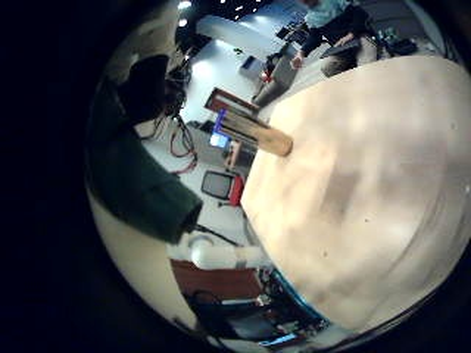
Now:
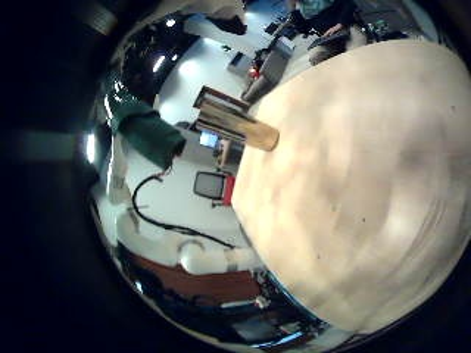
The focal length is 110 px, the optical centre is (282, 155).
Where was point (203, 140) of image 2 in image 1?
[214, 141]
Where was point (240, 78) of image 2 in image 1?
[251, 81]
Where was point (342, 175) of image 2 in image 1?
[350, 181]
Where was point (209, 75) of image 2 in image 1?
[221, 77]
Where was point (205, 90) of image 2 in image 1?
[216, 91]
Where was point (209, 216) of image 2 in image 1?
[216, 215]
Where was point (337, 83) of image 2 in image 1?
[349, 96]
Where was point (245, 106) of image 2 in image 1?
[255, 109]
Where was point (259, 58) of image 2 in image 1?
[271, 62]
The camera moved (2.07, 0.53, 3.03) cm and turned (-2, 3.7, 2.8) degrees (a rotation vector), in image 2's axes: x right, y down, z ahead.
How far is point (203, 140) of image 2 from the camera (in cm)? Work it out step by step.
Match in image 1: (214, 141)
Lens distortion: too large to triangulate
Depth by eye ≈ 163.7 cm
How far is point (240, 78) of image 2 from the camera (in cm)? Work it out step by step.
Match in image 1: (251, 81)
Lens distortion: too large to triangulate
Depth by eye ≈ 327.6 cm
